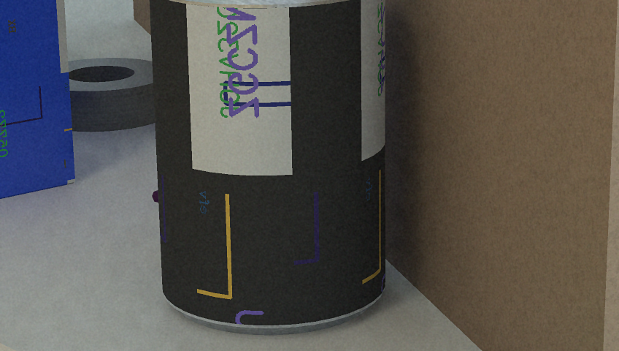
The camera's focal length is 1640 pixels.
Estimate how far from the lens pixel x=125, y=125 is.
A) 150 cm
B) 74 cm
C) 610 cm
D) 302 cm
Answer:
B)
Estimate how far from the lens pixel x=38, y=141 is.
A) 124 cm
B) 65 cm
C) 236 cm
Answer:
B)
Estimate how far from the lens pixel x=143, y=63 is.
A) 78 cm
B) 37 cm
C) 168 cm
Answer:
A)
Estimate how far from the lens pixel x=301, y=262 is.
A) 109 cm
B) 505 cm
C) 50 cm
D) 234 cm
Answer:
C)
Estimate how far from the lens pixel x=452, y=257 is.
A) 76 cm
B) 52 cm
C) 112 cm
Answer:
B)
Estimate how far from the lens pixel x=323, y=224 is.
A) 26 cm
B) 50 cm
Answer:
B)
